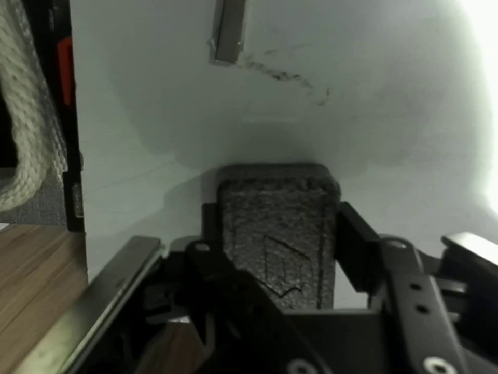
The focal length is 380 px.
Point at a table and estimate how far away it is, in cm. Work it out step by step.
Position in the image: (139, 93)
Edge pixels: (79, 138), (492, 116)
Size in pixels = sqrt((492 - 79)**2 + (138 - 116)**2) = 414 px
Actual size ~ 18.7 cm
Depth = focal length * actual size / size in pixels = 380 * 18.7 / 414 = 17.2 cm
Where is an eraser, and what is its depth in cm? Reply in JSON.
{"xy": [279, 246], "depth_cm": 16.1}
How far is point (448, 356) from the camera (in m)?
0.073
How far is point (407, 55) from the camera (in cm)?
16.3
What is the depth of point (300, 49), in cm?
16.6
